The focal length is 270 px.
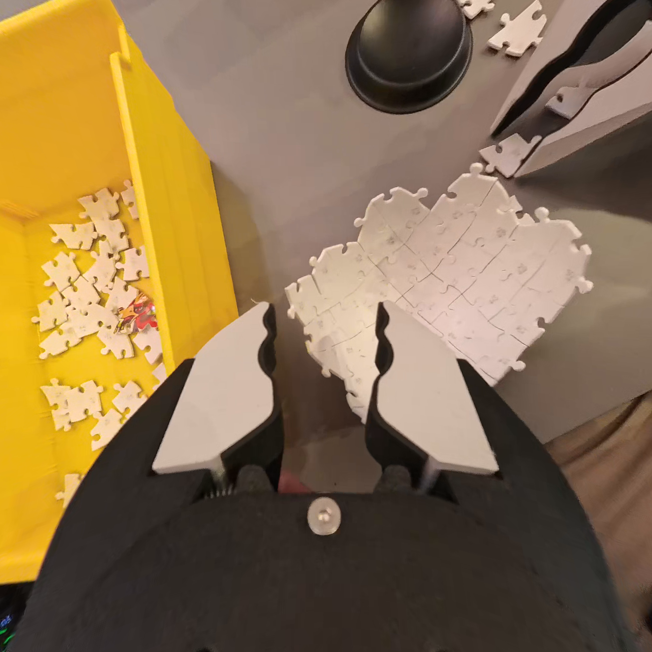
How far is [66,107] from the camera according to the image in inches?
6.51

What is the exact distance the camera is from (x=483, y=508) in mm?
54

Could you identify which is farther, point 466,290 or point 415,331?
point 466,290

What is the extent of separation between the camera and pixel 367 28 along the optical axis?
195 millimetres

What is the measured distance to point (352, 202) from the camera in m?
0.206

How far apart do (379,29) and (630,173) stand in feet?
0.639

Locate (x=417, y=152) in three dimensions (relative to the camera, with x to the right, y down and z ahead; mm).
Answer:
(67, -127, 200)

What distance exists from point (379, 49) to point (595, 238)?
7.75 inches

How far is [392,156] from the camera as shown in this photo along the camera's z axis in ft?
0.664

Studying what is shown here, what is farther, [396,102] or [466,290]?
[396,102]

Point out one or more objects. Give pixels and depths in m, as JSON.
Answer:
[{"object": "yellow bin", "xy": [159, 176], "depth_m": 0.133}, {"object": "partly built puzzle ball", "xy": [458, 282], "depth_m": 0.157}]

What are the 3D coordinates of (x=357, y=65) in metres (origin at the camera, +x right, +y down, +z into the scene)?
(0.023, -0.189, 0.199)

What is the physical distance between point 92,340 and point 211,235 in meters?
0.147

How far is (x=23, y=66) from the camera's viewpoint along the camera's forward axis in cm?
14.2

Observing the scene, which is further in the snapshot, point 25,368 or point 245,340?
point 25,368

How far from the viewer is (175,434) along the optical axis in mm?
67

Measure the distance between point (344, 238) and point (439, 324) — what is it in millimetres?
94

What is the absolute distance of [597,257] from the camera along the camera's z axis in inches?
7.06
